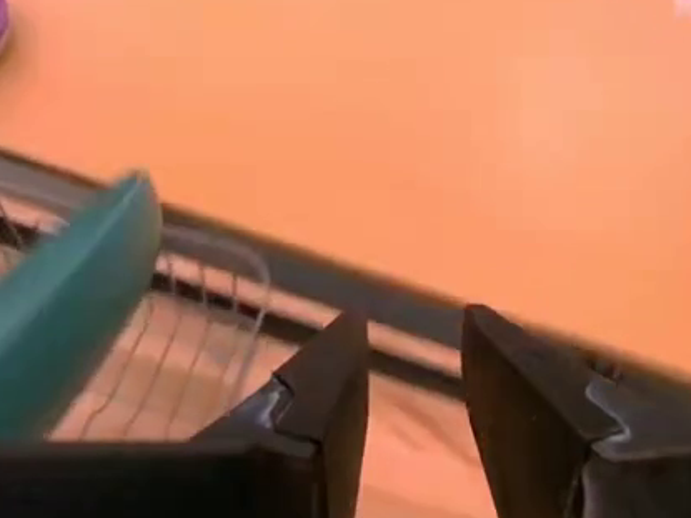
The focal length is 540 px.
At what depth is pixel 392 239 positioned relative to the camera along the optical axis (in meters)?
0.553

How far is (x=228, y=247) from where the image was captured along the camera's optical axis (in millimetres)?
542

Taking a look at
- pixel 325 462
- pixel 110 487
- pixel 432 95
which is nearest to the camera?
pixel 110 487

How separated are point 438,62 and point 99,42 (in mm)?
411

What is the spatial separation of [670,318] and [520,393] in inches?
22.00

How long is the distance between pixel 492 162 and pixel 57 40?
20.74 inches

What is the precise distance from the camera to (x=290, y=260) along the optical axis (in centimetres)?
54.5

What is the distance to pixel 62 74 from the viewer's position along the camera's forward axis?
61.1 centimetres

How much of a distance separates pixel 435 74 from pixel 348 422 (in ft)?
2.119

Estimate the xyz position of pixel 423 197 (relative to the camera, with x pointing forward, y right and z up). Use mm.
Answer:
(579, 85, 67)

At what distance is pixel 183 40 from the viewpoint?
0.649 m

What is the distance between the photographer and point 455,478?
0.456m

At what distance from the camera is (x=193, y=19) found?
0.668 meters

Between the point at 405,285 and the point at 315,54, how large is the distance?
0.320 m

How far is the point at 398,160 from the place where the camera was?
0.598m

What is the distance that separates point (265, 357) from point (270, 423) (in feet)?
1.432

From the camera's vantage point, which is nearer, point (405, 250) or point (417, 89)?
point (405, 250)

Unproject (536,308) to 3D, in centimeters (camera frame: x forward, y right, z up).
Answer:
(53.3, 19.2, -5.0)

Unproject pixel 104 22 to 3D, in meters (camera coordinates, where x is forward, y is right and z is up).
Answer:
(0.652, -0.292, 0.287)

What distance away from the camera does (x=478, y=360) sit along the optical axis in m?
0.093

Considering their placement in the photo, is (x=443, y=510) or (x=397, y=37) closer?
(x=443, y=510)

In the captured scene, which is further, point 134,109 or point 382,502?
point 134,109

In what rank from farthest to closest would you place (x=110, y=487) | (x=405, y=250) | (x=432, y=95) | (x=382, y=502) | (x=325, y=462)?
(x=432, y=95) > (x=405, y=250) > (x=382, y=502) > (x=325, y=462) > (x=110, y=487)
